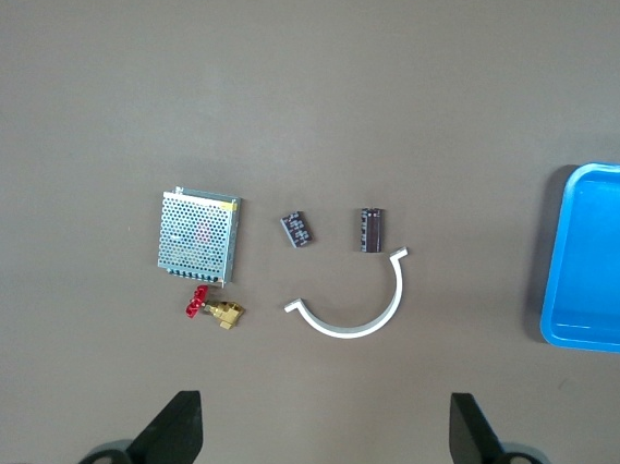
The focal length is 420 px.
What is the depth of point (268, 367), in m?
0.67
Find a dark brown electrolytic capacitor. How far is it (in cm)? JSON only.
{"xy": [372, 216], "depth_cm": 59.7}
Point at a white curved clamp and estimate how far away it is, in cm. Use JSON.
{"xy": [372, 327], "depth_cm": 62.4}
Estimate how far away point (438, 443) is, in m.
0.68
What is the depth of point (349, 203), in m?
0.61
